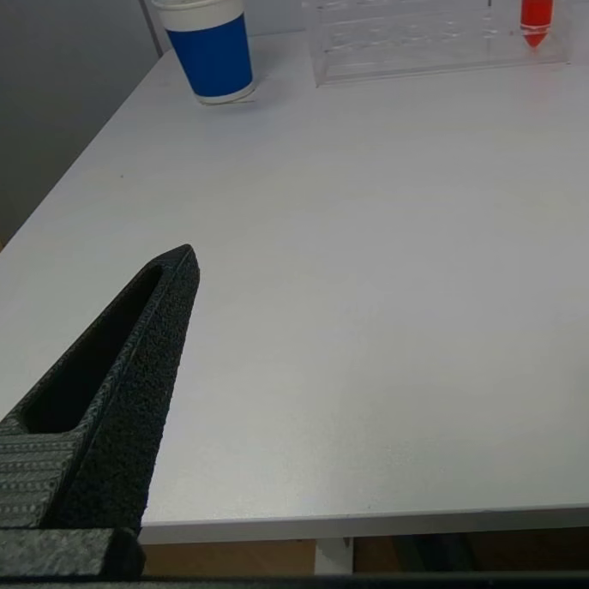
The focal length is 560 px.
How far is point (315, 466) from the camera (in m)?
0.231
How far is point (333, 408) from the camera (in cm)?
25.1
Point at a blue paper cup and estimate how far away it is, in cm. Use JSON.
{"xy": [199, 7], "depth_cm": 45.8}
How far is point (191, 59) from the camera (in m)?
0.487
